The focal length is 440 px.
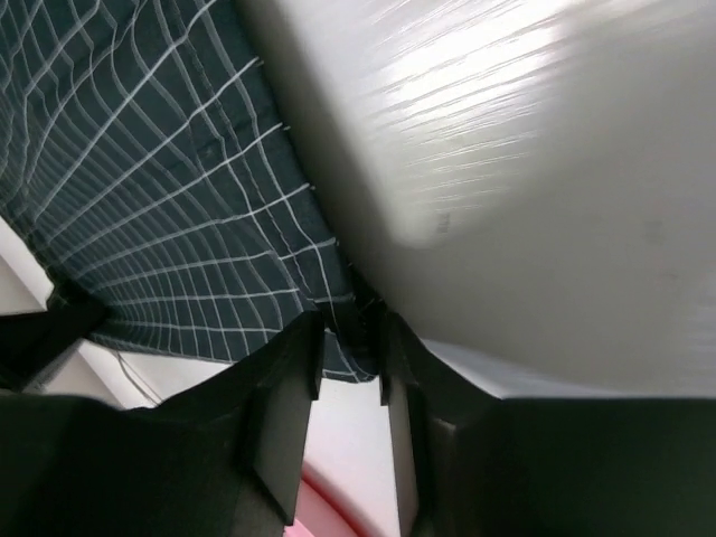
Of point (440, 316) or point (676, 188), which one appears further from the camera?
point (440, 316)

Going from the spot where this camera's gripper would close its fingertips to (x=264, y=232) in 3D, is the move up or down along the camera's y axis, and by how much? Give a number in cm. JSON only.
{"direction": "up", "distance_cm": 3.1}

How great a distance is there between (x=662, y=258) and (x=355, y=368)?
103mm

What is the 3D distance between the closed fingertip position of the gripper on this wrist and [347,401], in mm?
72

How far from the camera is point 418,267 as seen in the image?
0.422ft

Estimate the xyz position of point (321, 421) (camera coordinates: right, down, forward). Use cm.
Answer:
(-2.5, 8.5, 23.9)

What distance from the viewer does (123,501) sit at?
0.039m

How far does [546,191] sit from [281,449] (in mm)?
77

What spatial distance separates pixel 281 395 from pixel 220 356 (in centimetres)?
17.6

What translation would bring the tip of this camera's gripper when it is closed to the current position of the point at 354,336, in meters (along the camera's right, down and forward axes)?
(0.001, 0.005, 0.003)

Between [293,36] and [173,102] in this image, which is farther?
[173,102]

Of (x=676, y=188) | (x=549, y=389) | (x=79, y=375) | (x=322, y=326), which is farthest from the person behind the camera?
(x=79, y=375)

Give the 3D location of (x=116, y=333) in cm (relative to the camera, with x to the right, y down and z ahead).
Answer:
(-21.1, 5.8, 36.6)

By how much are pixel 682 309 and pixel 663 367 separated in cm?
1.7

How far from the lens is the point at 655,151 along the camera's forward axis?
3.07 inches

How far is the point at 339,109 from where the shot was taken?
4.56 inches

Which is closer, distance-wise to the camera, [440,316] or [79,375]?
[440,316]

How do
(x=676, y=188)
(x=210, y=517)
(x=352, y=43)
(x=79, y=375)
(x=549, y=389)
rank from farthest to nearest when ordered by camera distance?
(x=79, y=375) > (x=549, y=389) > (x=352, y=43) > (x=676, y=188) > (x=210, y=517)

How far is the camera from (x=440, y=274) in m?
0.125

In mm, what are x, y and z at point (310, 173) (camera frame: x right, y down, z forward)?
(-18, -28, 137)

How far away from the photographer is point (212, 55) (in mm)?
128

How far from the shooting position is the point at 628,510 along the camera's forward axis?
0.029 meters

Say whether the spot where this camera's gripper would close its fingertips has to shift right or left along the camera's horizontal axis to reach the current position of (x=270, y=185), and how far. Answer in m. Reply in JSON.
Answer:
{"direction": "left", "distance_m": 0.026}

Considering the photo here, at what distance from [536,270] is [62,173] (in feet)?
0.866

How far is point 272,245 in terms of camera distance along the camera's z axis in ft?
0.523

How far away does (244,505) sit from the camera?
68 mm

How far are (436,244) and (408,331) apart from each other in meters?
0.025
